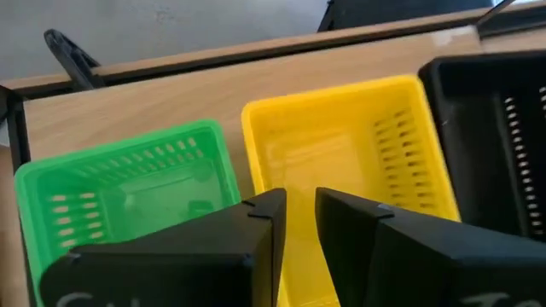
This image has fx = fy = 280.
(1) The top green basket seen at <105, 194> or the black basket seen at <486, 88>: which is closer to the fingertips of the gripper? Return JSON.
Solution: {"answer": "top green basket"}
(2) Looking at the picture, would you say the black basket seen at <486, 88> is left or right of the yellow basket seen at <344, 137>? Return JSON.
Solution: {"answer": "right"}
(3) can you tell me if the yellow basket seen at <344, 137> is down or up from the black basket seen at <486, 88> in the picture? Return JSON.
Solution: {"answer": "down"}
